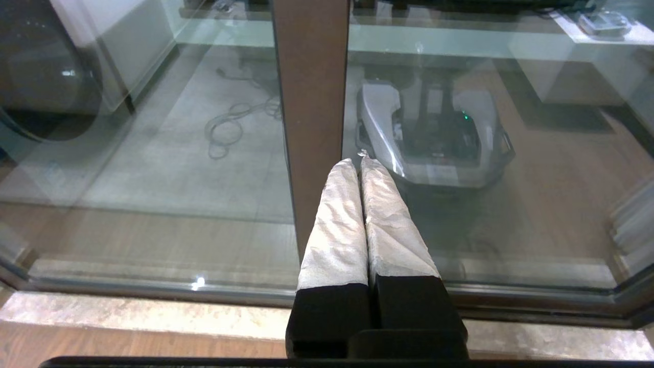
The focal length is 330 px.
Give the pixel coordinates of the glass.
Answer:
(536, 204)

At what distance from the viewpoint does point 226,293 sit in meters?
0.733

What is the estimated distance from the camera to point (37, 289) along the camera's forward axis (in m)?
0.765

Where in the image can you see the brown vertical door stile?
(311, 102)
